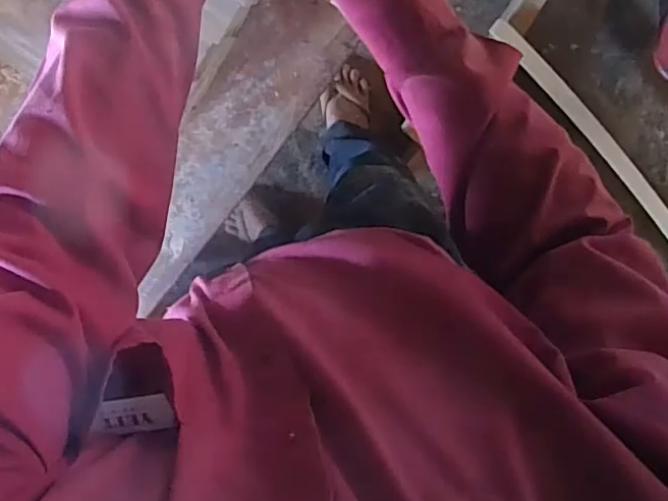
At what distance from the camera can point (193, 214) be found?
2.470 ft

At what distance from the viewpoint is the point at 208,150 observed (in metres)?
0.72

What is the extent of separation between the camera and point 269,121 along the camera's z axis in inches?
28.03

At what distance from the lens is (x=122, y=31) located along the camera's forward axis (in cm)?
34.8

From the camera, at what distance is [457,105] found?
41.7cm

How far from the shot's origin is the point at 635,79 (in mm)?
1406

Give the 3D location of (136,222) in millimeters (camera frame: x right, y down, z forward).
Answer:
(-121, -16, 373)

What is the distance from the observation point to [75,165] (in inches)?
12.73

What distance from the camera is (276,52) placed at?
0.68 metres

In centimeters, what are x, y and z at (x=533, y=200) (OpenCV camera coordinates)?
(13.7, -2.8, 41.2)

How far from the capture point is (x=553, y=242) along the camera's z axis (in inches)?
15.99

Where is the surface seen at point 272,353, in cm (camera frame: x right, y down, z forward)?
(-3.5, 6.2, 37.6)
